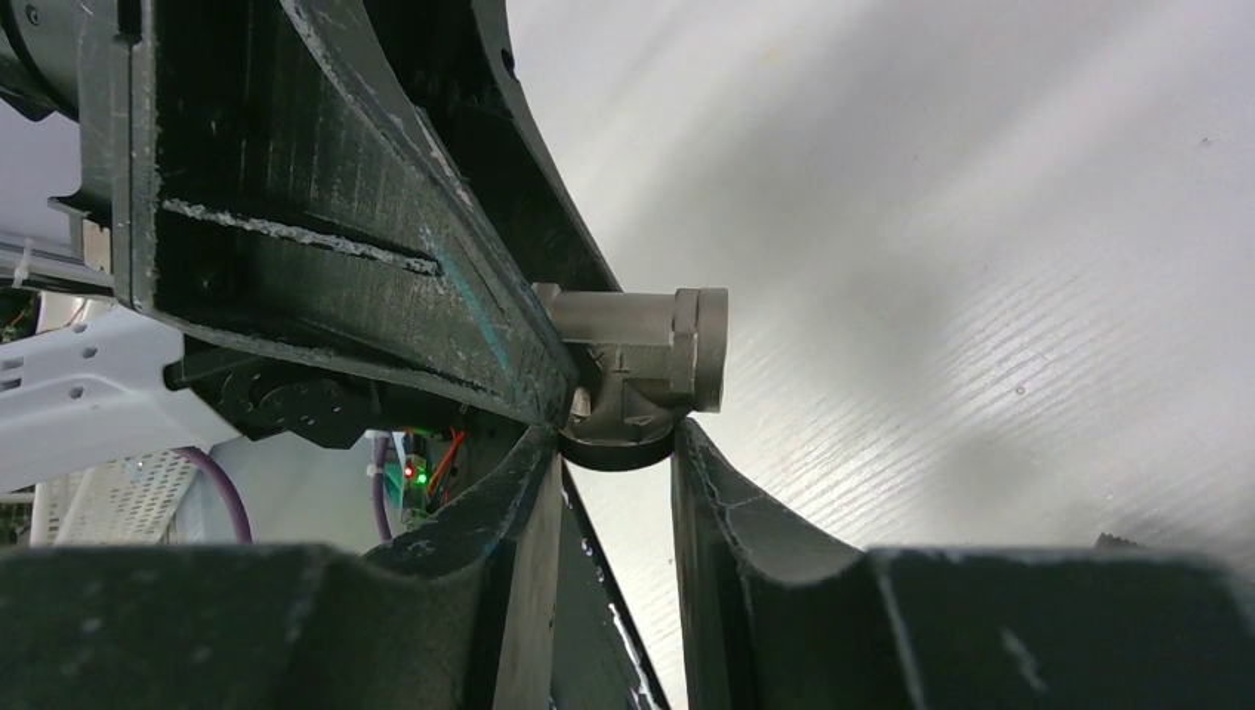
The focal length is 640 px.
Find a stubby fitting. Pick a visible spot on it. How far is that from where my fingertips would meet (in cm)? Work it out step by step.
Where the fingertips would meet: at (617, 429), depth ≈ 15.0 cm
Stubby fitting: at (647, 339), depth ≈ 12.2 cm
Forward = object depth - fingertip depth = 12.2 - 15.0 = -2.8 cm
Right of the fingertips ≈ 0.6 cm
Down from the fingertips ≈ -2.0 cm
Distance = sqrt(forward^2 + right^2 + down^2) = sqrt((-2.8)^2 + 0.6^2 + (-2.0)^2) = 3.5 cm
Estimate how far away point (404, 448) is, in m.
0.42
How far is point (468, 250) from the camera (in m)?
0.11
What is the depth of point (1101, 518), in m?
0.19
